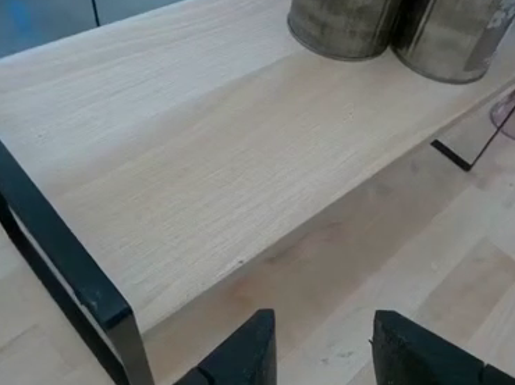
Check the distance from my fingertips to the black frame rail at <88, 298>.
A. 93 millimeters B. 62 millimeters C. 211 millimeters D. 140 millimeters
A. 93 millimeters
